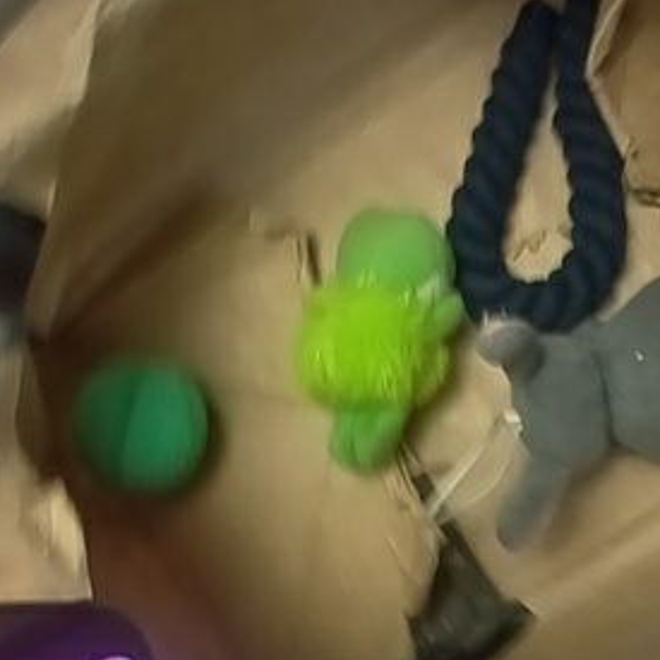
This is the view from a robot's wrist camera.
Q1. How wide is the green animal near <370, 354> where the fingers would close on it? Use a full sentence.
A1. In reality, the green animal near <370, 354> is 4.5 centimetres wide.

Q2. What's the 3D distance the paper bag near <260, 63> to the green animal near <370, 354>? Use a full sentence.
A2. Taking depth into account, the paper bag near <260, 63> and the green animal near <370, 354> are 10.6 centimetres apart.

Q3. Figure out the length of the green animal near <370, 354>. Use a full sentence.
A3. In the real world, the longest dimension of the green animal near <370, 354> is about 7.8 centimetres.

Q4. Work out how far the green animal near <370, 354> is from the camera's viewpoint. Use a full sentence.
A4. Relative to the camera, the green animal near <370, 354> sits at a depth of 22.8 centimetres.

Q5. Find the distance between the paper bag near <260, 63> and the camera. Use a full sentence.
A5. The range from the camera to the paper bag near <260, 63> is 25.5 centimetres.

